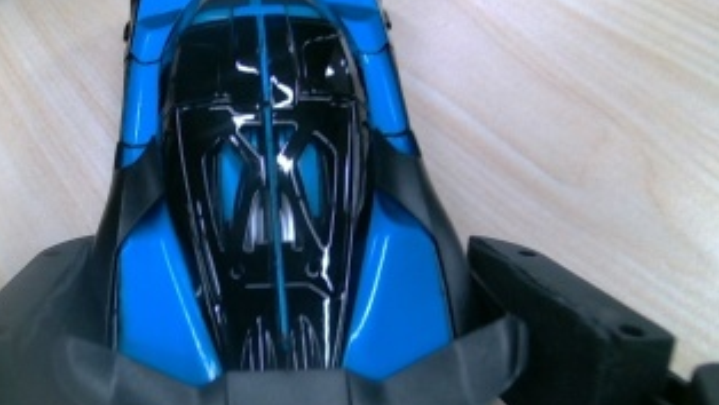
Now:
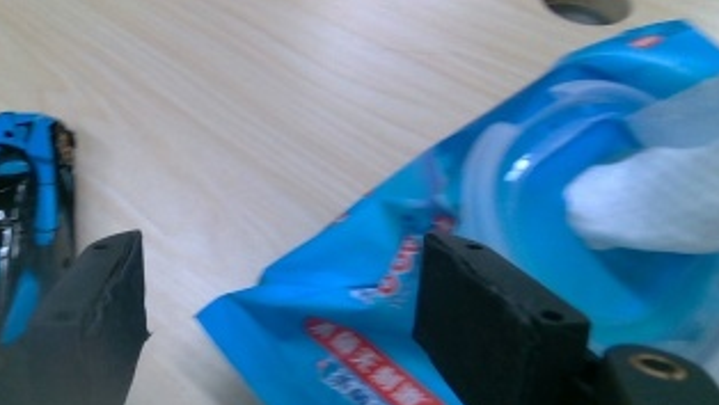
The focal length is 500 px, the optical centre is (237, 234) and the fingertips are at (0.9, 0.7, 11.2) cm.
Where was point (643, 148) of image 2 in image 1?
out of view
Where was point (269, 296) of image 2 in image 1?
out of view
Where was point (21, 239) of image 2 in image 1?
[366, 136]
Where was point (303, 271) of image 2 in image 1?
out of view
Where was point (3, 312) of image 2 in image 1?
[346, 281]
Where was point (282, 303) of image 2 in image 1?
out of view
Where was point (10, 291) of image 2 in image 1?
[354, 238]
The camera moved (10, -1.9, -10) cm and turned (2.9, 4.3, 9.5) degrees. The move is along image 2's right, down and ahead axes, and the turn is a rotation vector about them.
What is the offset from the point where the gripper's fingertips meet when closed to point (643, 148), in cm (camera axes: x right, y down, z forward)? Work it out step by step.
Match in image 1: out of view, so can't triangulate
Depth by eye ≈ 15.2 cm
Right of the camera ≈ 12.5 cm
Down from the camera ≈ -2.7 cm
From the fingertips = (right, down, depth) - fingertips = (12.5, -2.7, 15.2) - (0.9, 0.7, 11.2) = (11.6, -3.4, 4.0) cm
Between the fingers? no
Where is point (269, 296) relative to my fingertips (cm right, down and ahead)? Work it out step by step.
Match in image 1: out of view, so can't triangulate
Depth by eye ≈ 16.1 cm
Right of the camera = (x - centre x) × depth / focal length = (269 - 237) × 16.1 / 500 = 1.0 cm
Down from the camera = (y - centre y) × depth / focal length = (296 - 234) × 16.1 / 500 = 2.0 cm
From the fingertips = (right, down, depth) - fingertips = (1.0, 2.0, 16.1) - (0.9, 0.7, 11.2) = (0.1, 1.3, 4.9) cm
Between the fingers? no
